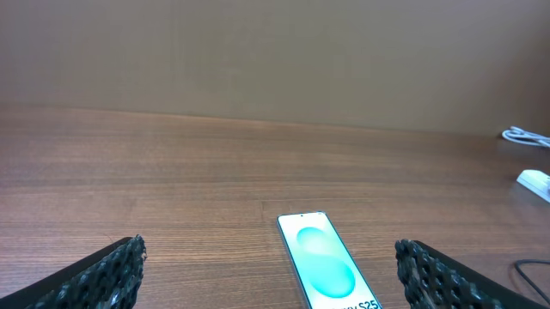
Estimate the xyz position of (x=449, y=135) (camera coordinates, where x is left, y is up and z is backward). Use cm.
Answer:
(-45.6, 5.3, -72.7)

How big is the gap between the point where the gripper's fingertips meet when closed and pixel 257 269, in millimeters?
217

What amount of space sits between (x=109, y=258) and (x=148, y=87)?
21.57 inches

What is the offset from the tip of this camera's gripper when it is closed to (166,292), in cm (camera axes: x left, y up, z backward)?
(10.1, -9.4, -16.2)

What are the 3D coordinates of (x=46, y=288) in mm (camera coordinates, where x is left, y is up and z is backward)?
(50, -29, -60)

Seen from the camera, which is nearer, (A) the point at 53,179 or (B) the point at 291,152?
(A) the point at 53,179

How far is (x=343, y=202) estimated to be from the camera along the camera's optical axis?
41.3 centimetres

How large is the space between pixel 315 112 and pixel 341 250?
0.39m

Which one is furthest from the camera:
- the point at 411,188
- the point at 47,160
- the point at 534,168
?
the point at 534,168

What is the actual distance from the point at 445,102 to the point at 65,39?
0.82 m

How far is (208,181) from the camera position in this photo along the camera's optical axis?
1.352ft

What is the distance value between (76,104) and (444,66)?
0.80 metres

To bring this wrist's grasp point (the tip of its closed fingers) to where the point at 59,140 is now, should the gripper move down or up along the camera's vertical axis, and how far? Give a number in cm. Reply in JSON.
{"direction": "up", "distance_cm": 5.8}

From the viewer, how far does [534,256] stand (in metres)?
0.37

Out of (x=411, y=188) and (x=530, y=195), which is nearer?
(x=411, y=188)

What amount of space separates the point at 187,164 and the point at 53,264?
8.38 inches

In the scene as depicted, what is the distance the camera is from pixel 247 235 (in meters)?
0.33

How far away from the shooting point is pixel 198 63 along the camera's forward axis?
21.63 inches

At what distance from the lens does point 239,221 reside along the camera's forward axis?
349 millimetres

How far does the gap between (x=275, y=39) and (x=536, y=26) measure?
59.6cm

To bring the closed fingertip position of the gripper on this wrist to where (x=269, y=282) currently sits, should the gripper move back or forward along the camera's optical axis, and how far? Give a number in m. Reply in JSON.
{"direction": "forward", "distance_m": 0.187}

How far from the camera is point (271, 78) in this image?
58.8cm

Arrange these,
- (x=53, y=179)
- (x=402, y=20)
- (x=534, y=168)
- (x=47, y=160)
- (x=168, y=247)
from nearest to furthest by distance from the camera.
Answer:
(x=168, y=247)
(x=53, y=179)
(x=47, y=160)
(x=402, y=20)
(x=534, y=168)

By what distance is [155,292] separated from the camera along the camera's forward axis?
255 millimetres

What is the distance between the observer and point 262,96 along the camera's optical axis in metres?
0.60

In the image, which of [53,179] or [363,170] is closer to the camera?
[53,179]

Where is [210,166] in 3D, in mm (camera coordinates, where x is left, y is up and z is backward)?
(105, -17, -449)
